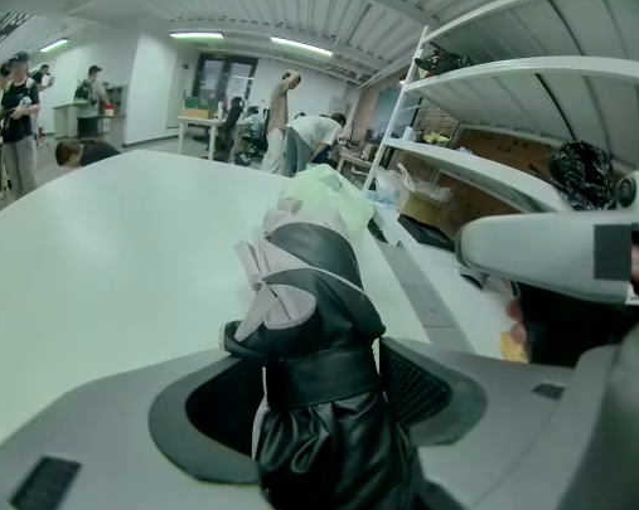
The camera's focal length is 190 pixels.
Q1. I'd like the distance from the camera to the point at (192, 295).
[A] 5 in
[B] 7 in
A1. [A]

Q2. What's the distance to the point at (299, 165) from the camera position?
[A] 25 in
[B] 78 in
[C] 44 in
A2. [B]

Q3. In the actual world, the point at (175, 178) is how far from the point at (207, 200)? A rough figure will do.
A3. 5 in.

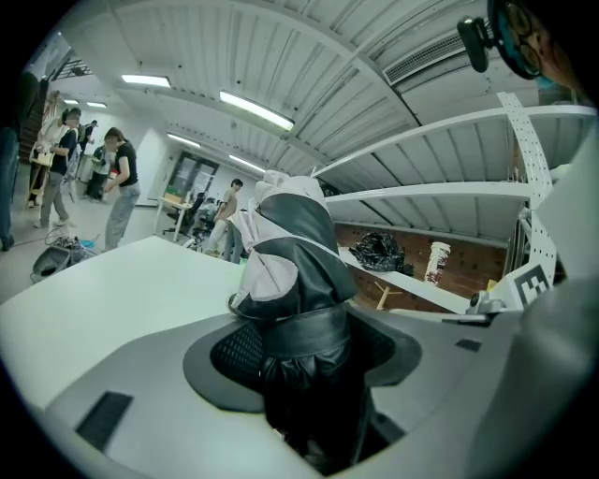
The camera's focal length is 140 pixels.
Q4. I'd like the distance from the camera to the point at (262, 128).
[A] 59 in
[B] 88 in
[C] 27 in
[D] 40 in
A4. [B]

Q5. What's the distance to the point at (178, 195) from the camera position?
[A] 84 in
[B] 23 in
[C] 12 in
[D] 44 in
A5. [A]

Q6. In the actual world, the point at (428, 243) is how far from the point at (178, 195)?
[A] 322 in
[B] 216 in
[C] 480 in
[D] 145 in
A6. [D]

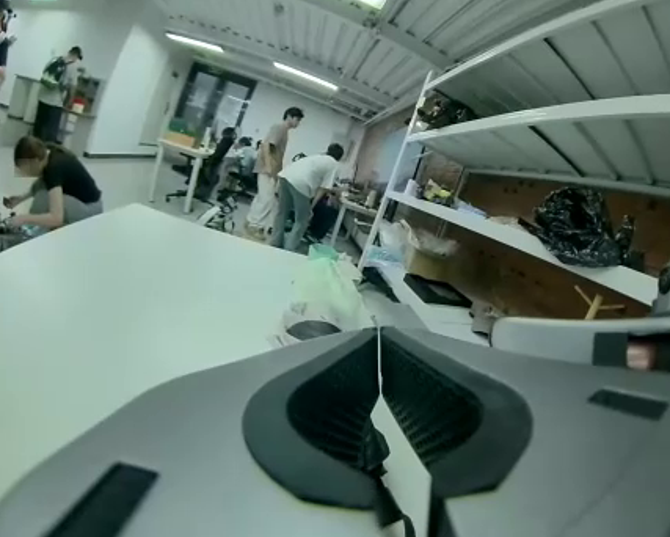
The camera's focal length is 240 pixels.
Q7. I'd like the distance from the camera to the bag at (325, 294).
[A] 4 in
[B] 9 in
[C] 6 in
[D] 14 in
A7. [D]

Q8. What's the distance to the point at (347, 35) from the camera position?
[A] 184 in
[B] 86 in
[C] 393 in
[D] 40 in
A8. [B]

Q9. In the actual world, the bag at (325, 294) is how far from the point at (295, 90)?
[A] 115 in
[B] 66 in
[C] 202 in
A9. [C]

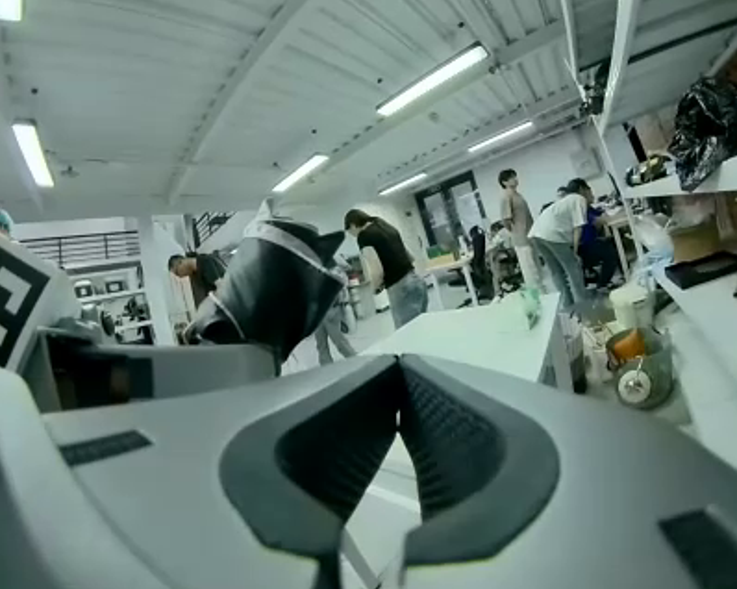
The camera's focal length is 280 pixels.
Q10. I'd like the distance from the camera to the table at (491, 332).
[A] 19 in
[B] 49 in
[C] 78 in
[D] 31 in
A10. [D]

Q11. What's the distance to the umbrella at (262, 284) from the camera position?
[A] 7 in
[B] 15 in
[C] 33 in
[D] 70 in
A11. [A]

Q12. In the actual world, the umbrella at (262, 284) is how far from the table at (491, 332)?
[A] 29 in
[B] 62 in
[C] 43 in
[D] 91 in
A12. [A]

